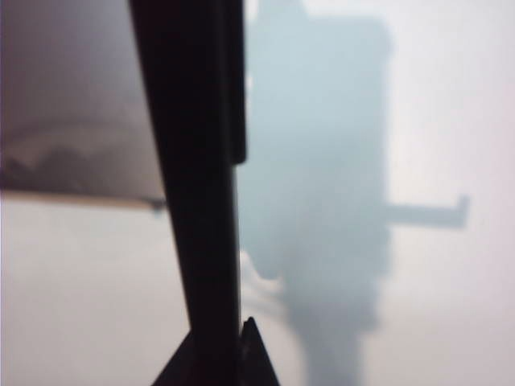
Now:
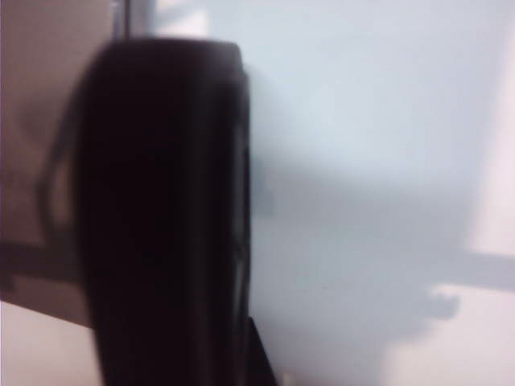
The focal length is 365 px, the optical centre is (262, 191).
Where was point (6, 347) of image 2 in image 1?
[96, 269]
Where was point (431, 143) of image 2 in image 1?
[298, 82]
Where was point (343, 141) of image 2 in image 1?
[260, 90]
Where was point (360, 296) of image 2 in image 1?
[290, 172]
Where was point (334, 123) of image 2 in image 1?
[254, 83]
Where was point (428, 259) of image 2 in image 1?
[315, 141]
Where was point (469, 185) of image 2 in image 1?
[320, 97]
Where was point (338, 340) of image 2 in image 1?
[286, 204]
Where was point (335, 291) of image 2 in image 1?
[277, 173]
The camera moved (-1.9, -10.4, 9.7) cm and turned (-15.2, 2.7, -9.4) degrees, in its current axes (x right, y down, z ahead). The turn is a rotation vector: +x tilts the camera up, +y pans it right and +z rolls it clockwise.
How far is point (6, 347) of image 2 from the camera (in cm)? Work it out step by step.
In image 1: (96, 269)
Lens distortion: small
Corrected for the turn = (96, 269) rotated by (15.2, -2.7, 9.4) degrees = (74, 142)
Shift in y = 142 - 347 = -205 px
Pixels from centre = 142 - 191 = -49 px
Depth = (focal length * move down - pixels from centre * move ahead) / shift = (365 * (-10.4) - (-49) * 9.7) / (-205) = (-3796 - (-475.3)) / (-205) = -3320.7 / (-205) = 16.2 cm
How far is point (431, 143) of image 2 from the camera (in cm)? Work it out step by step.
In image 1: (298, 82)
Lens distortion: small
Corrected for the turn = (298, 82) rotated by (15.2, -2.7, 9.4) degrees = (312, -27)
Shift in y = -27 - 143 = -170 px
Pixels from centre = -27 - 191 = -218 px
Depth = (focal length * move down - pixels from centre * move ahead) / shift = (365 * (-10.4) - (-218) * 9.7) / (-170) = (-3796 - (-2114.6)) / (-170) = -1681.4 / (-170) = 9.9 cm
